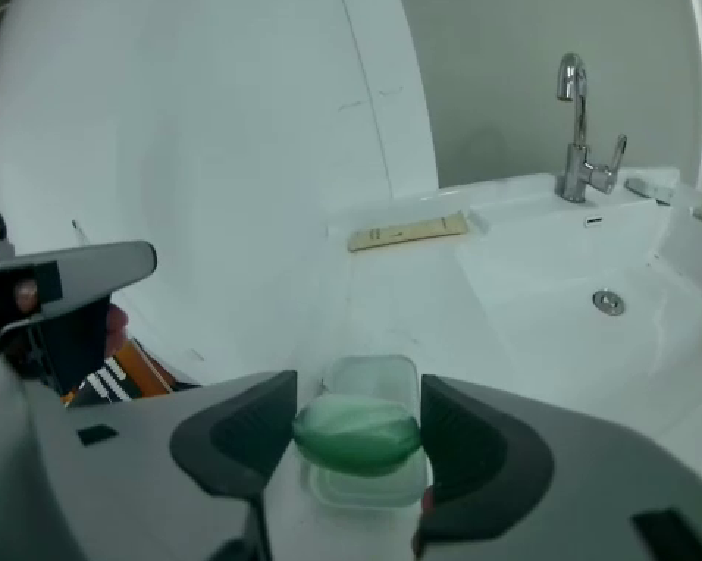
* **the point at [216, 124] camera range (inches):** 13.9
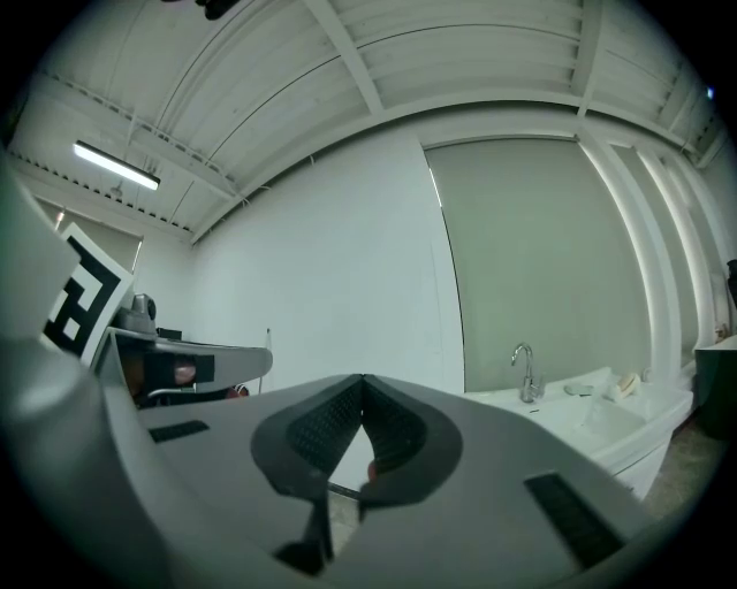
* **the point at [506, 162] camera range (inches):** 35.4
